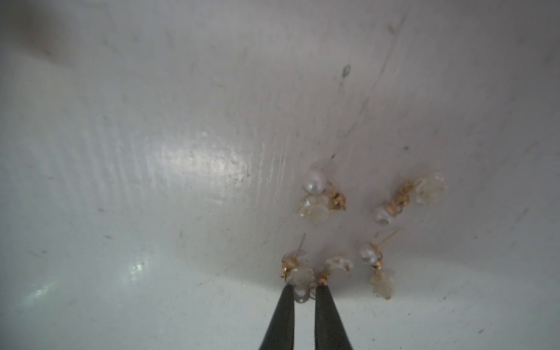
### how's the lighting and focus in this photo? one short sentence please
it's dim and a bit blurry, with a bright glare spot on the left side of the surface.

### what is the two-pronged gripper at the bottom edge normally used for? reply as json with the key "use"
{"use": "grasping and picking up small objects"}

### At what distance from the camera does the white tabletop @ x=151, y=121 appear?
I'd estimate 5.8 cm.

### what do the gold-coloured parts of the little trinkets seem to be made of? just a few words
gold-toned metal

